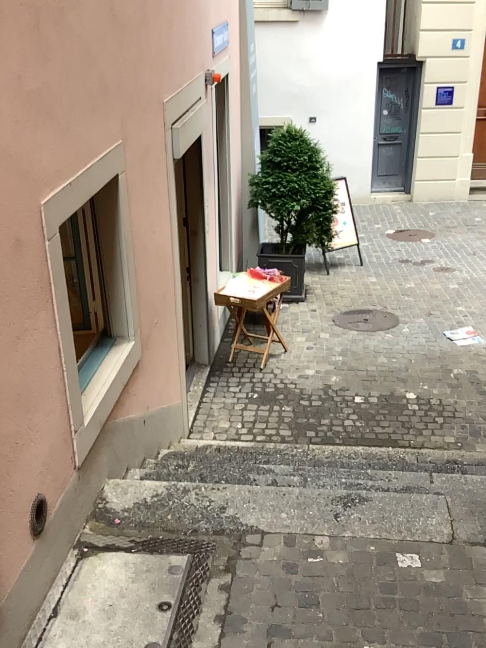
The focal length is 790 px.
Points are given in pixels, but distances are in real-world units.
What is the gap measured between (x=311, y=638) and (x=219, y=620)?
383 millimetres

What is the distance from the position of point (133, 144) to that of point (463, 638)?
2.98 meters

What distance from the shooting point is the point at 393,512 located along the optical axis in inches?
148

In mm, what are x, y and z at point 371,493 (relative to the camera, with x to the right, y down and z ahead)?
(645, 855, 3926)

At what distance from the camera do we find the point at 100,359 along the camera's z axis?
3.98 metres

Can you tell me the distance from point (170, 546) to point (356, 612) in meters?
0.91

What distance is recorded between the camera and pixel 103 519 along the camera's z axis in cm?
376

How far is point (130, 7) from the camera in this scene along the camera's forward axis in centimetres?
427

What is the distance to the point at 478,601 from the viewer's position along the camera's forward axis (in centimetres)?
315

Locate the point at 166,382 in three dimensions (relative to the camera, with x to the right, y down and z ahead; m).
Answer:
(-0.46, 0.36, 4.82)

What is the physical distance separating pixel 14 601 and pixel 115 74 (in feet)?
8.32

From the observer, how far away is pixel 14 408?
2873mm

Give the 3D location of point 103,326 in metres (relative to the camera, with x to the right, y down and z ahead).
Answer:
(-0.71, 0.02, 4.10)

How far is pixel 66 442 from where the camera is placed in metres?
3.45

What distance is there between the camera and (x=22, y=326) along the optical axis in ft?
9.54

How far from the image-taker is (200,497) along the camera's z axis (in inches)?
155
